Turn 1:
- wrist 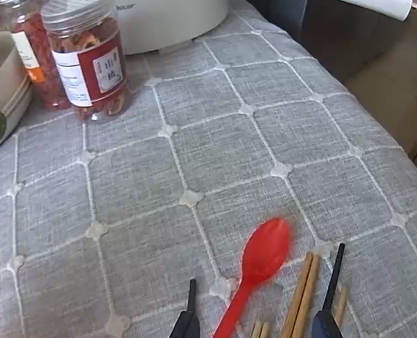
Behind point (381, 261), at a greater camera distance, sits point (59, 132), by 4in.
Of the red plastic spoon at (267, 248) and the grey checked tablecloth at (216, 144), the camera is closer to the red plastic spoon.
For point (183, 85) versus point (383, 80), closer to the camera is point (183, 85).
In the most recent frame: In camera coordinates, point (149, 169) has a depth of 10in.
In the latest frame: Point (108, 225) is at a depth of 8in.
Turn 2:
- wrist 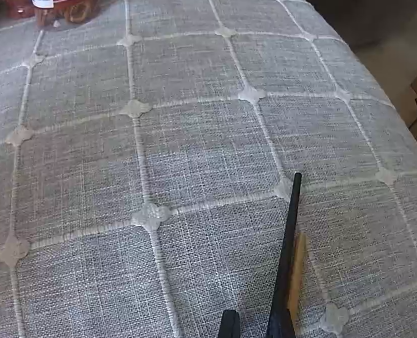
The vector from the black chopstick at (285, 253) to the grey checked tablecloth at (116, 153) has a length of 4in.
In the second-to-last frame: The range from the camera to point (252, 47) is 14in.
